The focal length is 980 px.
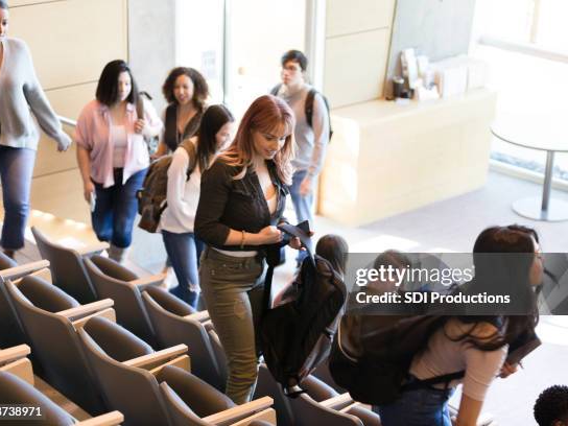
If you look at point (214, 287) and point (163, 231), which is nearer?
point (214, 287)

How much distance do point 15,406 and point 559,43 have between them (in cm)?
629

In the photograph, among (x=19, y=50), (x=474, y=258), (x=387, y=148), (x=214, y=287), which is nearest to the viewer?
(x=474, y=258)

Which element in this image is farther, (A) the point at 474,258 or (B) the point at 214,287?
(B) the point at 214,287

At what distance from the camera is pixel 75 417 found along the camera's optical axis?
361 cm

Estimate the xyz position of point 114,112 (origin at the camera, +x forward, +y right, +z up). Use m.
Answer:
(5.41, -0.94, 0.56)

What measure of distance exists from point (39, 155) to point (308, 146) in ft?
5.94

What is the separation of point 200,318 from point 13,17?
109 inches

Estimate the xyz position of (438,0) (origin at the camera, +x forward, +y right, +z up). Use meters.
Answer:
(7.97, 1.26, 1.74)

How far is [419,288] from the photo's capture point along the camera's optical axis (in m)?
2.96

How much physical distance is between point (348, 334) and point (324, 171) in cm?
478

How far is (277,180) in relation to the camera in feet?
11.9

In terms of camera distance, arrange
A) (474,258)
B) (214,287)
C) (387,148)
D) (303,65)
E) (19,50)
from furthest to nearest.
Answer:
(387,148)
(303,65)
(19,50)
(214,287)
(474,258)

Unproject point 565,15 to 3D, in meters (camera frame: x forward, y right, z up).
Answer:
(8.03, 2.32, 1.63)

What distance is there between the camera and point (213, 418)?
10.6 ft

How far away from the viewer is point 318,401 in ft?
12.4

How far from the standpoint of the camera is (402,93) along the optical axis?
788cm

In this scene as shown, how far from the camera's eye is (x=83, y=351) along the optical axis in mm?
3539

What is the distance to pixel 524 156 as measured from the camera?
8714mm

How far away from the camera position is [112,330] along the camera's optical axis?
3.80 metres

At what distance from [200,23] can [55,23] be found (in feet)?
4.50

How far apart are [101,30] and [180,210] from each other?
2.15 m

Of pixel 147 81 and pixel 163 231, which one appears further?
pixel 147 81
